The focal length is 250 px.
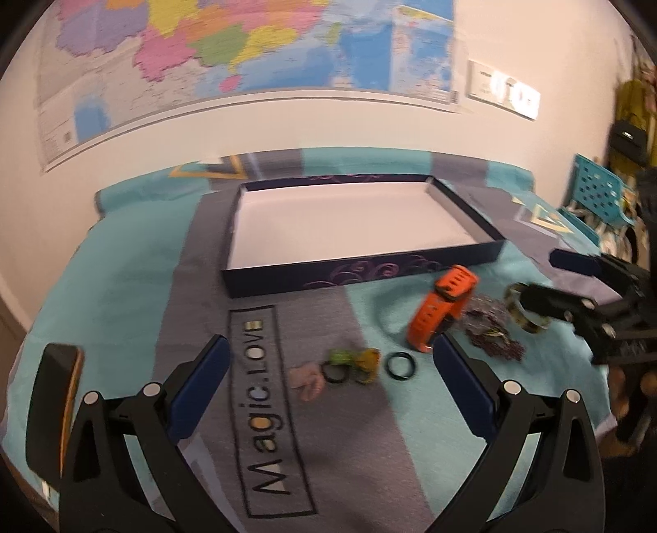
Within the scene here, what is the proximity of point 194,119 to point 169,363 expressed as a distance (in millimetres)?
388

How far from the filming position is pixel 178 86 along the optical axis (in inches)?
11.26

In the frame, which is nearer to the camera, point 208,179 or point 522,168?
point 208,179

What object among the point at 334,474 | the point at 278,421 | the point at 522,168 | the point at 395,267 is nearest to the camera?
the point at 334,474

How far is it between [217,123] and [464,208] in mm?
414

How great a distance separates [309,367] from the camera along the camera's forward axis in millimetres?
164

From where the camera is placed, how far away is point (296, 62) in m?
0.31

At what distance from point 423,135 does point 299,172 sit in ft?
0.85

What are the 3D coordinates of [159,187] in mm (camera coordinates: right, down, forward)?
(-312, -140, 368)

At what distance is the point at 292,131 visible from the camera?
0.39m

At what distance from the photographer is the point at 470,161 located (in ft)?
1.53

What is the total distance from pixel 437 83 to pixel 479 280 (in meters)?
0.39

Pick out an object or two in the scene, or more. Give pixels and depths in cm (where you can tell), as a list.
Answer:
- wall (263, 126): 37.4 cm
- orange watch band (441, 311)
- phone (53, 406)
- dark bead necklace (490, 332)
- black ring (401, 366)
- teal perforated basket (595, 197)

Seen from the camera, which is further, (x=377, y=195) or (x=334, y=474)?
(x=377, y=195)

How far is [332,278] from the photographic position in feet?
0.70

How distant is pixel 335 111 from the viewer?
1.249ft

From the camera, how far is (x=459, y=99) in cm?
38.5

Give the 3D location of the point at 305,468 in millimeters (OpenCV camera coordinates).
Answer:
(-15, 117, 109)
